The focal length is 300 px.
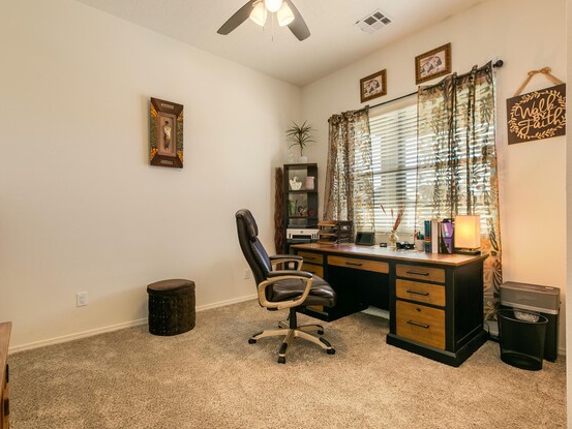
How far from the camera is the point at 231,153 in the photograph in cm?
360

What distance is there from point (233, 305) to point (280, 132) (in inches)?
93.5

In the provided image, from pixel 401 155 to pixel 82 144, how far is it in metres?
3.13

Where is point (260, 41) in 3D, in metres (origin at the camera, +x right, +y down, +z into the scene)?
(-0.29, -1.85, 3.19)

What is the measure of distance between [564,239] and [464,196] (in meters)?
0.70

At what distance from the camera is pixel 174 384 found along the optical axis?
1.82 meters

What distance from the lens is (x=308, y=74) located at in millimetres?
4024

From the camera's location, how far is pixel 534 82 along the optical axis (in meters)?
2.40

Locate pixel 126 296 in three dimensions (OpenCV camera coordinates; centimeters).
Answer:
(-154, 79, 279)

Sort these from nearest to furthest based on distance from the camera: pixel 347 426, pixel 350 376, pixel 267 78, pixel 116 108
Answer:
pixel 347 426 → pixel 350 376 → pixel 116 108 → pixel 267 78

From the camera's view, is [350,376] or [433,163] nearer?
[350,376]

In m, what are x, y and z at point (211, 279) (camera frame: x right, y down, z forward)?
(-0.87, 0.76, 3.40)

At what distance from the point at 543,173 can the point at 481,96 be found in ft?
2.61

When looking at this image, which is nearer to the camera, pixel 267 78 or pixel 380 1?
pixel 380 1

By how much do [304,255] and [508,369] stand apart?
1.80 metres

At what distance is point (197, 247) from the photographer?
329 centimetres

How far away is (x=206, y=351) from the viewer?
7.46ft

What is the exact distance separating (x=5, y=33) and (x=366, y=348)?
3.73 m

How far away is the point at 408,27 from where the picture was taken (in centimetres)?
302

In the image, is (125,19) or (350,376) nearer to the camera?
(350,376)

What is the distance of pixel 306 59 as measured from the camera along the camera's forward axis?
11.8ft

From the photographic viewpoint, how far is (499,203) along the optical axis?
8.35ft

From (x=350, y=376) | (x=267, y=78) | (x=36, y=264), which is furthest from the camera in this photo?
(x=267, y=78)
